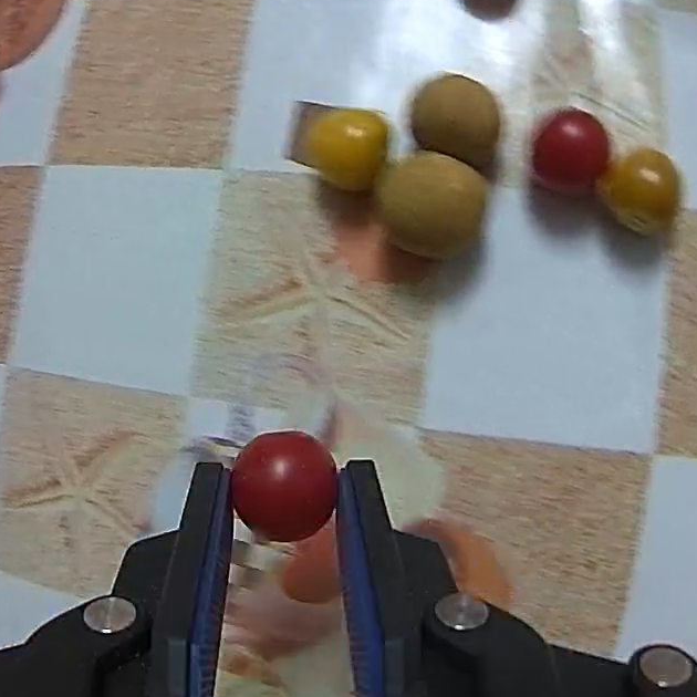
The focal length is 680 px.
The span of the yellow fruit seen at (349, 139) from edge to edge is 21 mm.
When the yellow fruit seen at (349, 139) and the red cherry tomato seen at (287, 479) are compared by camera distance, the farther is the yellow fruit.
